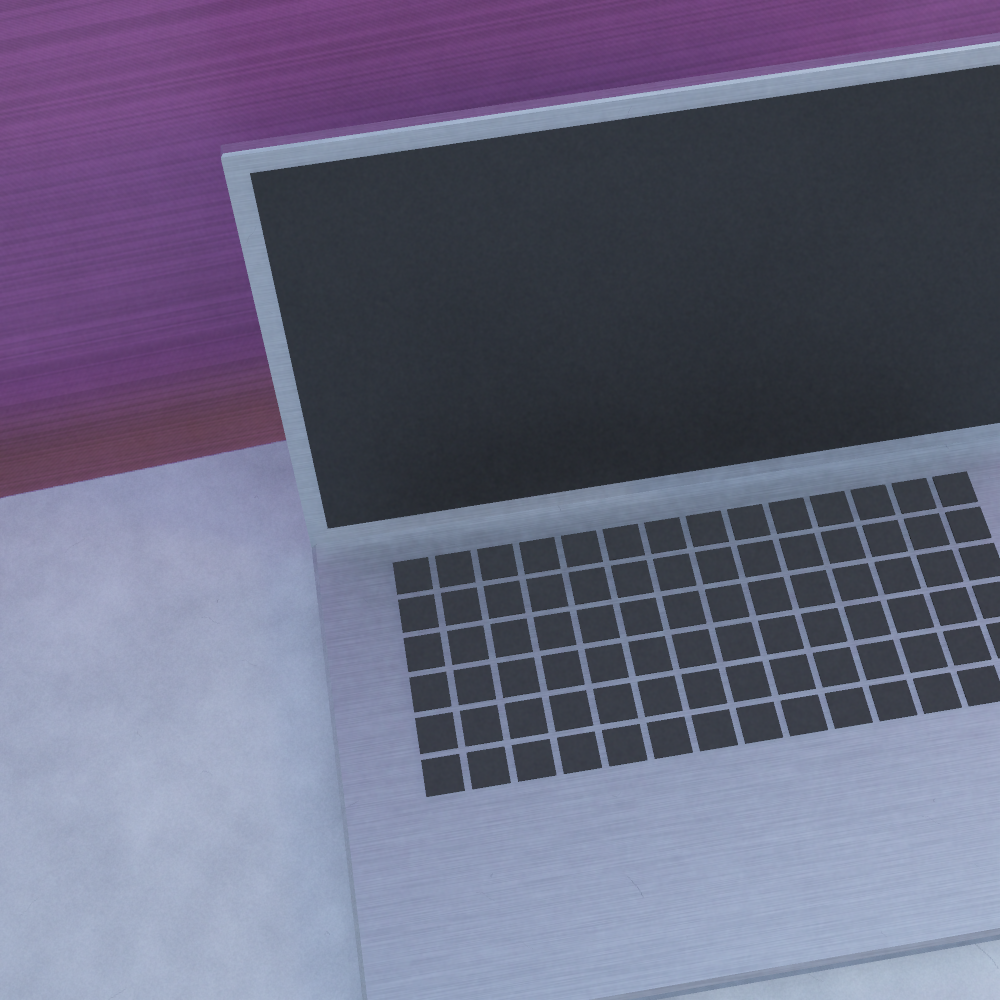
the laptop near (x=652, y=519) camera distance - 0.704 metres
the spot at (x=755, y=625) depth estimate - 0.674 metres
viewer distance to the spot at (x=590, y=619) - 0.677 metres
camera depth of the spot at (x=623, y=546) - 0.696 metres
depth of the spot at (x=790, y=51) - 0.657 metres
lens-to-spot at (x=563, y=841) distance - 0.627 metres
